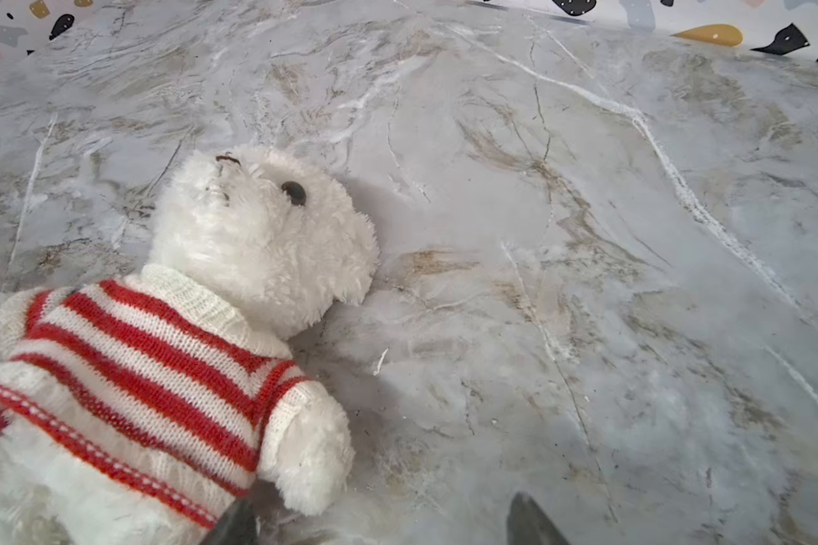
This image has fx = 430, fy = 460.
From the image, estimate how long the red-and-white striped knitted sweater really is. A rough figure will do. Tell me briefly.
Somewhere around 15 cm.
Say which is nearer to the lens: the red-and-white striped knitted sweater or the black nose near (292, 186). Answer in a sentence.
The red-and-white striped knitted sweater is nearer.
